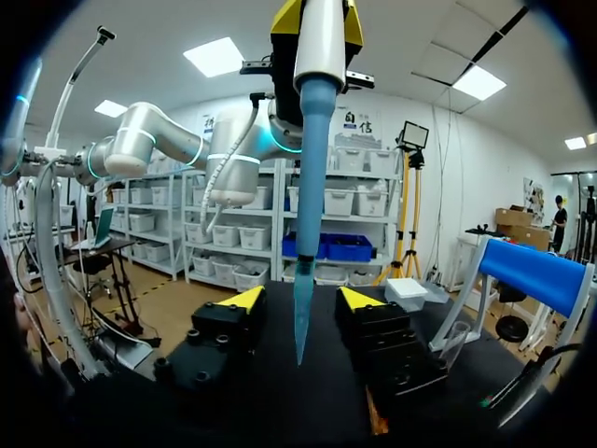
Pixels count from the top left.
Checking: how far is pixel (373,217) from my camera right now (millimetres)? ~1734 mm.
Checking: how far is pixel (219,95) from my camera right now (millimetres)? ~2388 mm.
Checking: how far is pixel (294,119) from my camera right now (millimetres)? ~233 mm.
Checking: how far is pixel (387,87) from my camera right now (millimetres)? ~1979 mm.
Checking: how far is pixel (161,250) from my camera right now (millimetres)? ~2304 mm.
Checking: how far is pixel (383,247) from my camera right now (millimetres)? ~2208 mm.
